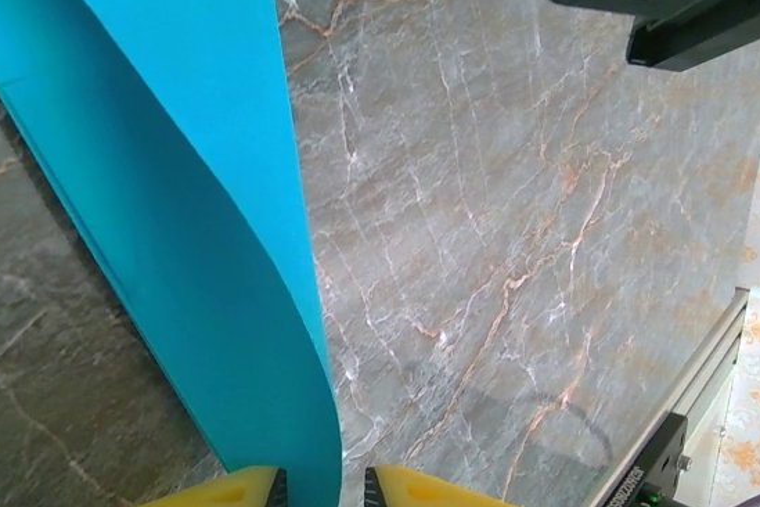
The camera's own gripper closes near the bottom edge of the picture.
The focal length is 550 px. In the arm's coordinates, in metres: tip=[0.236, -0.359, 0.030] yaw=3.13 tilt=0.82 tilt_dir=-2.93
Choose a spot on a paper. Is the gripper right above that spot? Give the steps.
Paper: at (133, 65)
Where the gripper would land: (323, 488)
Gap right in the picture ≈ -0.022 m
Gap up in the picture ≈ 0.068 m
Picture right, in the arm's axes = (cos(yaw), sin(yaw)) = (cos(3.13), sin(3.13)) = (-1.000, 0.012)
Picture up, in the arm's axes = (-sin(yaw), cos(yaw)) = (-0.012, -1.000)
Move = gap right × picture right + gap up × picture up = -0.022 × (-1.000, 0.012) + 0.068 × (-0.012, -1.000) = (0.021, -0.068) m
New position = tip + move = (0.236, -0.359) + (0.021, -0.068) = (0.257, -0.427) m
Distance to move = √(0.021² + (-0.068)²) = 0.071 m
Lined up (within 0.02 m)? 0.071 ≥ 0.02, so no
